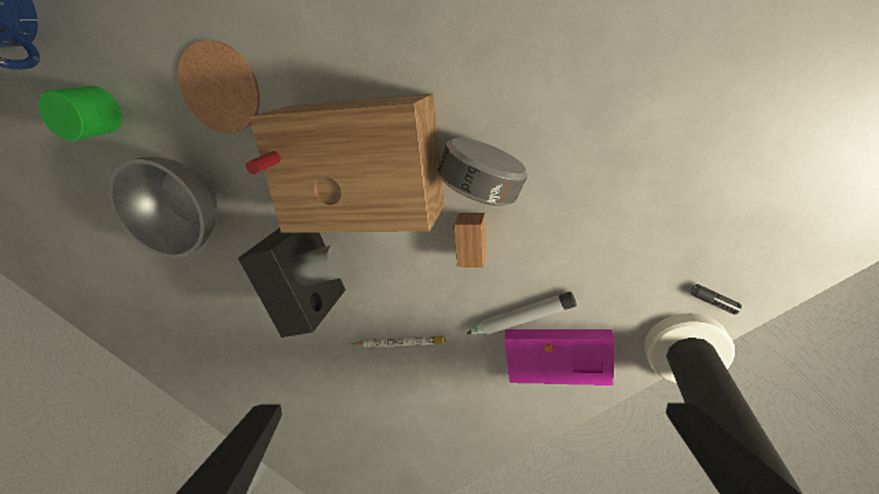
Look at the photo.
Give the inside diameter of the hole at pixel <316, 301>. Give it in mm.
23 mm.
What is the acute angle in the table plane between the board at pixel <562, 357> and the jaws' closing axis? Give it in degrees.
9°.
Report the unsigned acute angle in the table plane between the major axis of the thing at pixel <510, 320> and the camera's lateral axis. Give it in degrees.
29°.
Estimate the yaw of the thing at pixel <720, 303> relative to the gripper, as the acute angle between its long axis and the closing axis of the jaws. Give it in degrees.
22°.
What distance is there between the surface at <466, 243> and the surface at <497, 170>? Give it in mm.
110 mm.
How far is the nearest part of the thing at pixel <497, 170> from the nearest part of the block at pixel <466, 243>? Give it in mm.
39 mm.
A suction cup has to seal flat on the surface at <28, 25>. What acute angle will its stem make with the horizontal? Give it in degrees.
4°.
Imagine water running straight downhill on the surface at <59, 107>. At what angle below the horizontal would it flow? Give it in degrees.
0°.
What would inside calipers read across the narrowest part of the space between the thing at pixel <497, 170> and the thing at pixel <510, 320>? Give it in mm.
143 mm.
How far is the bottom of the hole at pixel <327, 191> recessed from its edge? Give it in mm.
6 mm.
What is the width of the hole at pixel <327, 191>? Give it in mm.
29 mm.
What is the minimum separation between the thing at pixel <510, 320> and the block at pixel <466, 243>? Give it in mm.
80 mm.
